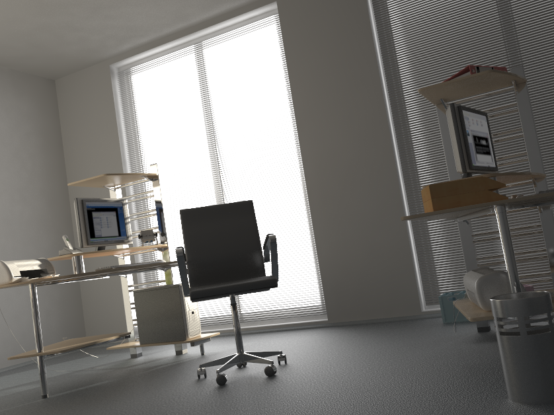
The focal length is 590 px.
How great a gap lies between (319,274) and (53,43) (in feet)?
10.9

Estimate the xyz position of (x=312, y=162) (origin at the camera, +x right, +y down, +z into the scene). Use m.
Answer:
(0.31, -0.39, 5.12)

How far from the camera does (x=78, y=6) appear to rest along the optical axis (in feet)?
16.1

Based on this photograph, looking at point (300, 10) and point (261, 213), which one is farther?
point (261, 213)

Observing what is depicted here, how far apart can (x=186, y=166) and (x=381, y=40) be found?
227cm

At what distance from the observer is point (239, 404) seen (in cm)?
270

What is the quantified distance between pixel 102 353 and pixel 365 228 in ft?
9.01

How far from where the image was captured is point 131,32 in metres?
5.58

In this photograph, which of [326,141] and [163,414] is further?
[326,141]

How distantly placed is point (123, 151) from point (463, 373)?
441 cm

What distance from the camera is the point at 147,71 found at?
6.00 metres

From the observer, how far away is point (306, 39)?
16.9 ft

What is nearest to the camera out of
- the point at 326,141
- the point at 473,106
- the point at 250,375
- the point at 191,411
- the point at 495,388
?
the point at 495,388

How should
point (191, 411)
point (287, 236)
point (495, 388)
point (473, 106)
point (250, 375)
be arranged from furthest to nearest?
point (287, 236), point (473, 106), point (250, 375), point (191, 411), point (495, 388)

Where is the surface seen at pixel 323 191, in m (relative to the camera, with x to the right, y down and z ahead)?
(0.40, -0.13, 5.07)

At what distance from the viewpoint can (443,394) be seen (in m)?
2.37

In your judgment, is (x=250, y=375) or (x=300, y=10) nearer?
(x=250, y=375)

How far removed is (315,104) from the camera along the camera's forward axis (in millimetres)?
5110

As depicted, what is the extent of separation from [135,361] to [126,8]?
301cm

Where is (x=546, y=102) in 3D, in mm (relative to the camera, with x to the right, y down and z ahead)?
(1977, -775, 4384)

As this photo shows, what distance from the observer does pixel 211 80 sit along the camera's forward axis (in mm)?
5683

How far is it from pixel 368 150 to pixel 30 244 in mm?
3462

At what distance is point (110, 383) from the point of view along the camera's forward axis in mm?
3781
